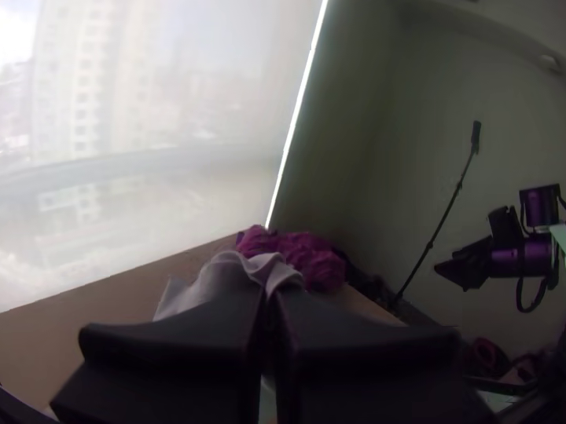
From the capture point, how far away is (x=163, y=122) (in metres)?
0.715

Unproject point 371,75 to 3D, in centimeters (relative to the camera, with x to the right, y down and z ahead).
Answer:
(53.4, -80.9, 141.0)

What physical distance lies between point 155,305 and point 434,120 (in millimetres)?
1761

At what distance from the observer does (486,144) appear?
1.286m

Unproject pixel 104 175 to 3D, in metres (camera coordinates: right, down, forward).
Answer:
(-0.502, -0.107, 0.645)

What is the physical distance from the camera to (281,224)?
143.0cm

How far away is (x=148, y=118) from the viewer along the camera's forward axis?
0.673 metres

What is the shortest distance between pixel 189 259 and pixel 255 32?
2.479 ft

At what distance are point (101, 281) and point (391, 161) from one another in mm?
1760

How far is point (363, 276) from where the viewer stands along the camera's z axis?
2.059 m

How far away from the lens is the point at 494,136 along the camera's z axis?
4.073 ft

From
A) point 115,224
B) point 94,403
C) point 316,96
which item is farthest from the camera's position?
point 316,96

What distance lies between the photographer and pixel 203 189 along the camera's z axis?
95.3 centimetres

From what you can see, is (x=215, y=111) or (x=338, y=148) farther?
(x=338, y=148)

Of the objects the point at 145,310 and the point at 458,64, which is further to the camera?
the point at 458,64

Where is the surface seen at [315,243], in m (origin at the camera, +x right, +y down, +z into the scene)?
(0.094, 0.089, 0.772)

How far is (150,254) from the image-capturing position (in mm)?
889

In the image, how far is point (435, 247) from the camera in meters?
1.644

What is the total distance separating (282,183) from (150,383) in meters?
1.246

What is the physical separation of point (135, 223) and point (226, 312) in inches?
33.96

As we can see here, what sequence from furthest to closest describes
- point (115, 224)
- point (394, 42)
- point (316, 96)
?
point (394, 42) > point (316, 96) > point (115, 224)

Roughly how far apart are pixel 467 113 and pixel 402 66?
0.531m

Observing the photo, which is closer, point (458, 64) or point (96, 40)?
point (96, 40)
